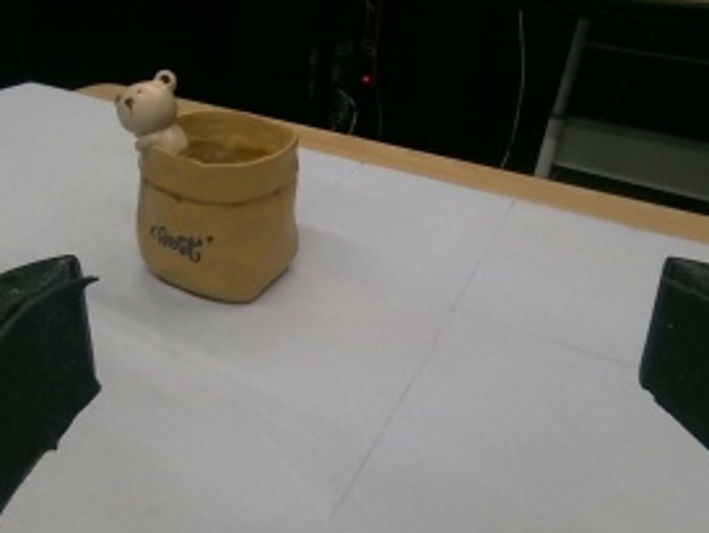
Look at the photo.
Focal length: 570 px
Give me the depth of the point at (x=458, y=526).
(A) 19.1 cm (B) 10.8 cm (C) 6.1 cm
A
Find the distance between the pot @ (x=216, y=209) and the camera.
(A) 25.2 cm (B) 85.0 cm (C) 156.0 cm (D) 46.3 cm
A
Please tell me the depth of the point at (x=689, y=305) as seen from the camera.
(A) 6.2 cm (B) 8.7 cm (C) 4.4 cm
B
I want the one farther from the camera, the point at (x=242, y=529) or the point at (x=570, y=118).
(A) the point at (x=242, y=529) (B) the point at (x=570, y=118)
B
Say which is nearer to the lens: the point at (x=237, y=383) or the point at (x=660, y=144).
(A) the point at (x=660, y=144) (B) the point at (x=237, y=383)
B
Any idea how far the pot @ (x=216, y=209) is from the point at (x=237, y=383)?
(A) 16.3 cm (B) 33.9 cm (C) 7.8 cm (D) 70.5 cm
C
